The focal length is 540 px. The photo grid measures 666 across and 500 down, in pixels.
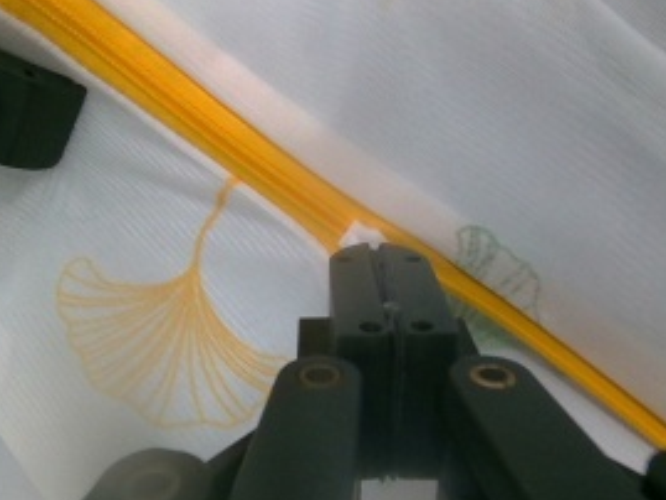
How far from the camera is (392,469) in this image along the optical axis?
3.15 inches

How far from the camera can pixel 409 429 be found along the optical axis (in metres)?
0.078

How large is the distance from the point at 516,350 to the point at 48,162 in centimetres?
10.8

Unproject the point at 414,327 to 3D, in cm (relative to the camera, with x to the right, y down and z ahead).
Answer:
(1.2, 1.1, 7.6)

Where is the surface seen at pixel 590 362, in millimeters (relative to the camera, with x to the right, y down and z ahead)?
(59, 26, 124)

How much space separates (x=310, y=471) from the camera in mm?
55

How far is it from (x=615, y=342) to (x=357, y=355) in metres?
0.074

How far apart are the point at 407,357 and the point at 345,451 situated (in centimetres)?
2.0

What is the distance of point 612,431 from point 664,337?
0.077 ft

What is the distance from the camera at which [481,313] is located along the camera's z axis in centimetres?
12.3

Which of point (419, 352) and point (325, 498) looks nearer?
point (325, 498)

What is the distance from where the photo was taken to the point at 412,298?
0.083 meters

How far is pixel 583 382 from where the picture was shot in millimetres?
120

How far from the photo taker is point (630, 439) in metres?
0.110

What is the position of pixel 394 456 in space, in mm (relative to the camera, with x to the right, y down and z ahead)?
(9, 31, 79)

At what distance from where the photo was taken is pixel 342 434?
2.37 inches

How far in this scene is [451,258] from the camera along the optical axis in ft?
0.409

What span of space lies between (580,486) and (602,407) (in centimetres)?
7.6
